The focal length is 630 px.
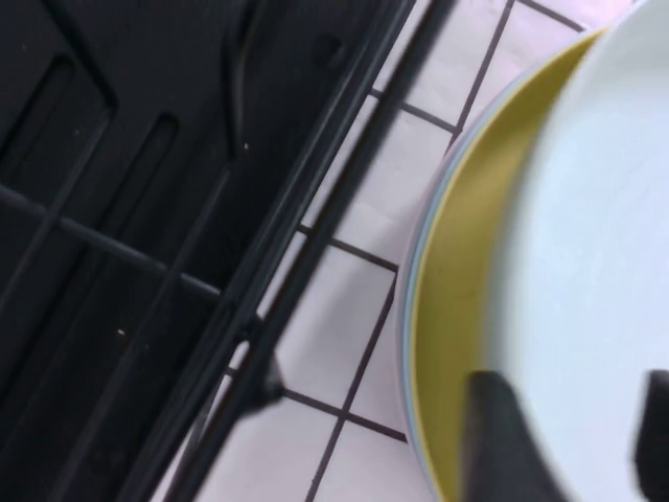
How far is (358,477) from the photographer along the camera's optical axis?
232 millimetres

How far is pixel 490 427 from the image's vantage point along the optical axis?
91mm

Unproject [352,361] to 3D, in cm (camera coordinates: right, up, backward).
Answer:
(0.6, -3.9, -23.8)

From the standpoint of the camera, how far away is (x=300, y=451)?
22.8 cm

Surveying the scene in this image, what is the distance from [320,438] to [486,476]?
0.520 feet

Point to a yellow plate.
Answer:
(460,294)

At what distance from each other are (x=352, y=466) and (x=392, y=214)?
97 millimetres

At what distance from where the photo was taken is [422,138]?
0.261m

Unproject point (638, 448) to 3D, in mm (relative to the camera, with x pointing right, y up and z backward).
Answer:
(56, -35, -119)

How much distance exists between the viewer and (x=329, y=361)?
23.5 cm

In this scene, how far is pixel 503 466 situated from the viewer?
8.1 centimetres

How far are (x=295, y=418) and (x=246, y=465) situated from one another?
2.3cm

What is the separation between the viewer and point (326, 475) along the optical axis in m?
0.230

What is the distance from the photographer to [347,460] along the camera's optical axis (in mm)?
232

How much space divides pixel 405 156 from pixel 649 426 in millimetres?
163
